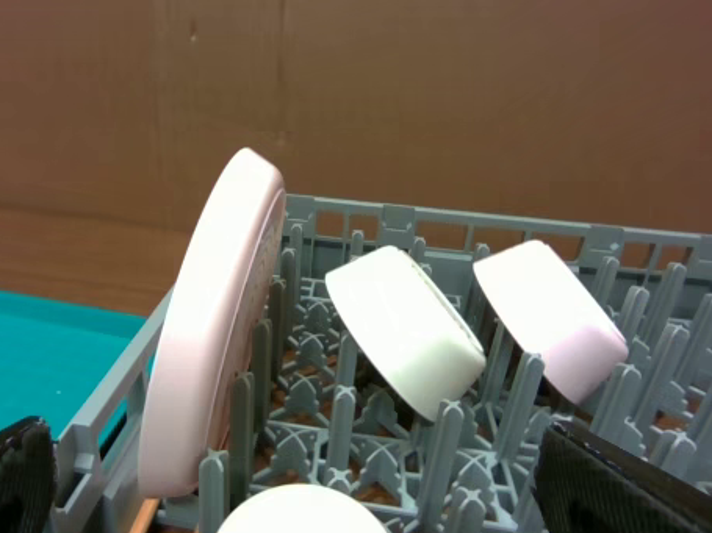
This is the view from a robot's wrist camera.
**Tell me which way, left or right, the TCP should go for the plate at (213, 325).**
Left

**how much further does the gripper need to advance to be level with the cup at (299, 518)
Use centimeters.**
3.6 centimeters

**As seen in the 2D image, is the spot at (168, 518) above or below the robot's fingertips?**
Below

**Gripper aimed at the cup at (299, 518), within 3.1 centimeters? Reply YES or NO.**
NO

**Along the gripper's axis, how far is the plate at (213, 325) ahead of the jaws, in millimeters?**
87 millimeters

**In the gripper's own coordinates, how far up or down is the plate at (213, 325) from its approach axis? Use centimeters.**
Down 2.8 centimeters

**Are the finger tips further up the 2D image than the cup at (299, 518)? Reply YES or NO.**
YES

